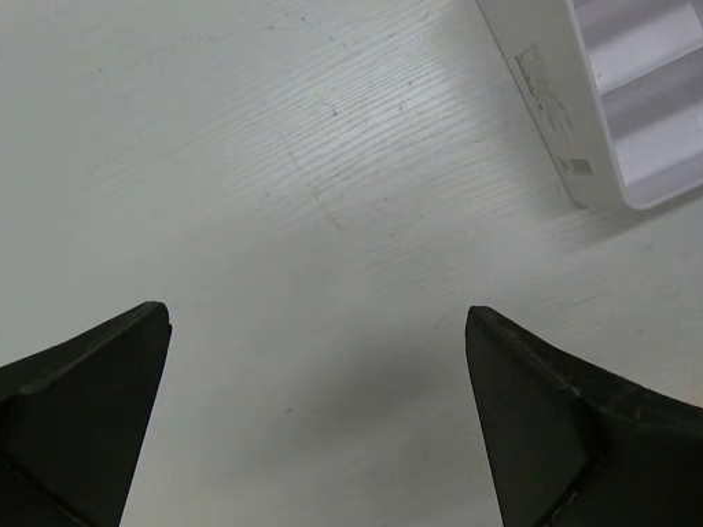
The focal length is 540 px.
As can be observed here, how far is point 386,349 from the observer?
0.993ft

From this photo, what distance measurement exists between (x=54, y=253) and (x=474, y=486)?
28.2 cm

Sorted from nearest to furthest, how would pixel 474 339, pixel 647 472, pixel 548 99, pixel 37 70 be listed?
pixel 647 472, pixel 474 339, pixel 548 99, pixel 37 70

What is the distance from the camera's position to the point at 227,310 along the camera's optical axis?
311 millimetres

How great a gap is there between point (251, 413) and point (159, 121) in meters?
0.178

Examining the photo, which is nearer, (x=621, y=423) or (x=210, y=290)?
(x=621, y=423)

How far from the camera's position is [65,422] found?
0.310 ft

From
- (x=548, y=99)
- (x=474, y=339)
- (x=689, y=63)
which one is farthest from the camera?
(x=689, y=63)

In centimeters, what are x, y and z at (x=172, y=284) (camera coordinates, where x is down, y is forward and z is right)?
(1.2, 31.3, -10.5)

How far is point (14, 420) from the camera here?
3.13 inches

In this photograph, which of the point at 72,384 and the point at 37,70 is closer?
the point at 72,384

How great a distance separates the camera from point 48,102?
0.311 m

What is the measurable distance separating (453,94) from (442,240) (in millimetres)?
78

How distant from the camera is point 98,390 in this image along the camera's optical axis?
0.351ft

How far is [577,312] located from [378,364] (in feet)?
0.362

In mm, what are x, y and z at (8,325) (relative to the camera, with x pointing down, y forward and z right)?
(39, 327, -214)

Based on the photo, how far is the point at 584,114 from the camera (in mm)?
212

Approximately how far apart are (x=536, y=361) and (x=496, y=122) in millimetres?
212

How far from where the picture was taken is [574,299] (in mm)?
290

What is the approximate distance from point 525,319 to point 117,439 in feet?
0.751

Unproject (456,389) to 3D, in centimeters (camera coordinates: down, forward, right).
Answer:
(6.9, 30.0, 5.8)

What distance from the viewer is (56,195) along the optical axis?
316 millimetres

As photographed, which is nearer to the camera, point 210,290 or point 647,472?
point 647,472
